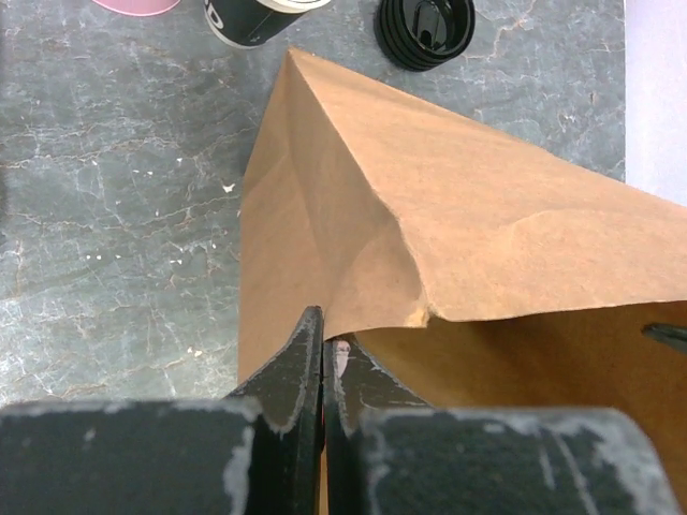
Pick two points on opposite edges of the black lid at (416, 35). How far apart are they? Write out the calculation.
True size ≈ 9.4 cm
Edges: (376, 35), (471, 35)
Apparent size = 471 − 376 = 95 px
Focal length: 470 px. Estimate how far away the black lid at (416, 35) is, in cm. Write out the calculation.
Depth = focal length × true size ÷ apparent size = 470 × 9.4 ÷ 95 = 46.5 cm
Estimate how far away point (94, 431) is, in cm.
3.3
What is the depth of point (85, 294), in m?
0.352
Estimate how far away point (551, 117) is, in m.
0.605
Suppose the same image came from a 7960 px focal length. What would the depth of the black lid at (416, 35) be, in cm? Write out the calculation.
Depth = focal length × true size ÷ apparent size = 7960 × 9.4 ÷ 95 = 787.6 cm
